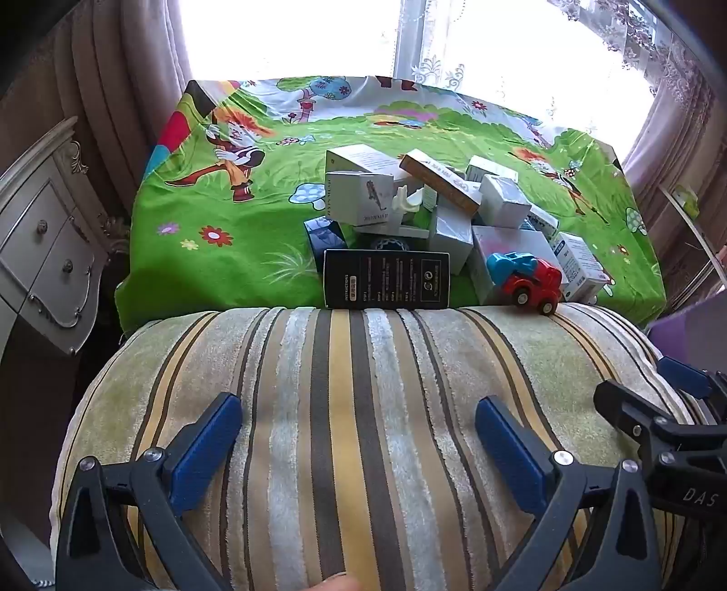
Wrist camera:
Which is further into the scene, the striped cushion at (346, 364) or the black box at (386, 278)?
the black box
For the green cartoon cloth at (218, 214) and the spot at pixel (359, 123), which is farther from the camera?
the spot at pixel (359, 123)
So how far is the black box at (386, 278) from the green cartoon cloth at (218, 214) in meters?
0.206 metres
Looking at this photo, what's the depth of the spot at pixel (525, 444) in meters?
0.071 metres
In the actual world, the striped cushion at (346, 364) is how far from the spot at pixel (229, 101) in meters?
0.515 metres
